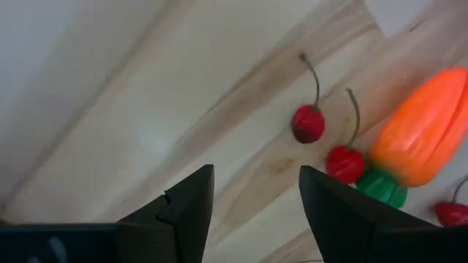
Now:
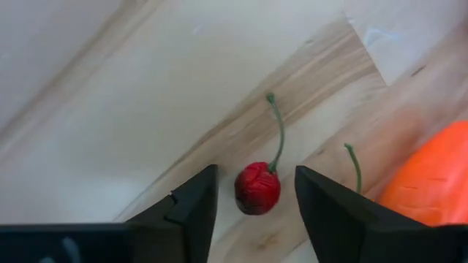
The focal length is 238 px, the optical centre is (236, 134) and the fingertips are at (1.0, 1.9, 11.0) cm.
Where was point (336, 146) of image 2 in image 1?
[341, 90]
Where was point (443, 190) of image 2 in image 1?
[423, 130]
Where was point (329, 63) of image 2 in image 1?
[336, 22]
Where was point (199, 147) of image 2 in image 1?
[234, 92]
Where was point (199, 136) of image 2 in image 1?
[234, 83]
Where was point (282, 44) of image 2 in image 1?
[298, 8]
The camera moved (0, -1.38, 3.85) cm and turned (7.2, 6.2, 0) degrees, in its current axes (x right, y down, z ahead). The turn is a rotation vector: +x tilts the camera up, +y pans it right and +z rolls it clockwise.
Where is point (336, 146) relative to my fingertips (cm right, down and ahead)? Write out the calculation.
Match in image 1: (341, 90)
Lens distortion: small
Without the rotation = (341, 90) rotated by (-7.2, -6.2, 0) degrees = (310, 122)
Shift in x = 310 - 336 = -26 px
Pixels from centre = 310 - 236 = 74 px
Depth = (focal length · move right - pixels from centre · move ahead) / shift = (238 · 0 - 74 · 3.85) / (-26) = (0 - 284.9) / (-26) = -284.9 / (-26) = 11.0 cm
Right of the camera = (x - centre x) · depth / focal length = (336 - 236) · 11.0 / 238 = 4.6 cm
Down from the camera = (y - centre y) · depth / focal length = (146 - 134) · 11.0 / 238 = 0.6 cm
From the fingertips = (right, down, depth) - fingertips = (4.6, 0.6, 11.0) - (1.0, 1.9, 11.0) = (3.6, -1.3, 0.0) cm
Between the fingers? maybe
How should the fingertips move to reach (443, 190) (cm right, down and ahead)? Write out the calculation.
Match in image 1: (423, 130)
Lens distortion: small
Without the rotation = (423, 130) rotated by (-7.2, -6.2, 0) degrees = (385, 159)
Shift in x = 385 - 443 = -58 px
Pixels from centre = 385 - 236 = 149 px
Depth = (focal length · move right - pixels from centre · move ahead) / shift = (238 · 0 - 149 · 3.85) / (-58) = (0 - 573.65) / (-58) = -573.65 / (-58) = 9.9 cm
Right of the camera ≈ 8.8 cm
Down from the camera ≈ 2.4 cm
From the fingertips = (right, down, depth) - fingertips = (8.8, 2.4, 9.9) - (1.0, 1.9, 11.0) = (7.8, 0.5, -1.1) cm
Between the fingers? no
